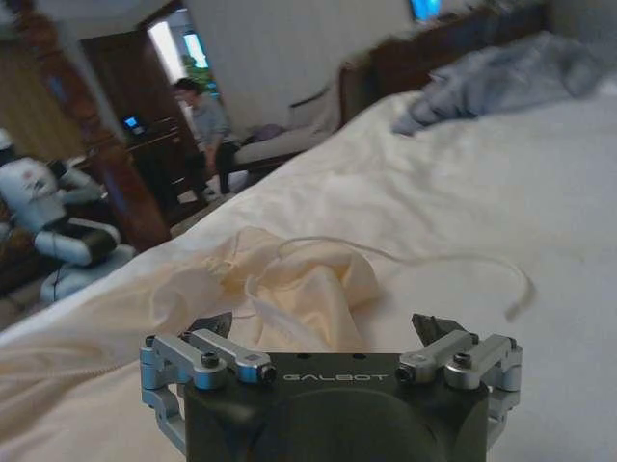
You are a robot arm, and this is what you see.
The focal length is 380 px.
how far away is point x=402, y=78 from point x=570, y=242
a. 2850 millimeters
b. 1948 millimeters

a

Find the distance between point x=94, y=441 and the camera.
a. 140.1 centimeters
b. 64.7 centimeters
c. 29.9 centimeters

c

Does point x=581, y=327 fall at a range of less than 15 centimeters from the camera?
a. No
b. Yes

a

